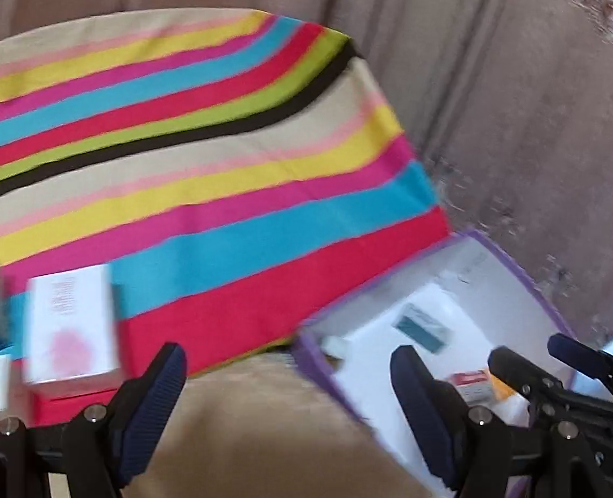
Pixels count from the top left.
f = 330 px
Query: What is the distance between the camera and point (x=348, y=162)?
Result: 0.457 meters
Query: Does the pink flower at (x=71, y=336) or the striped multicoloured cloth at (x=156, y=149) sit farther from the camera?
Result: the striped multicoloured cloth
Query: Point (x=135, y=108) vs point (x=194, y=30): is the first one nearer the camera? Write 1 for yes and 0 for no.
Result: 1
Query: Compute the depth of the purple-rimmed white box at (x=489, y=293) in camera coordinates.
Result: 0.416 meters
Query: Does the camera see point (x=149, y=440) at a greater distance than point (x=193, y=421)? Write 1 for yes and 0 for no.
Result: 0
